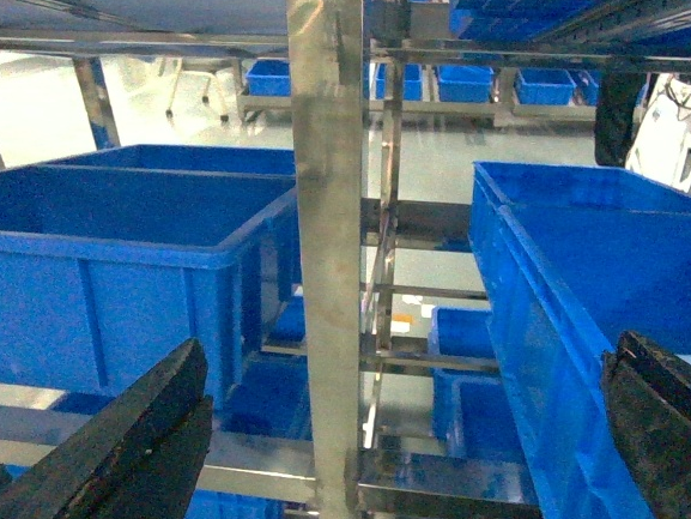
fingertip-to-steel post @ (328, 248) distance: 7.7 inches.
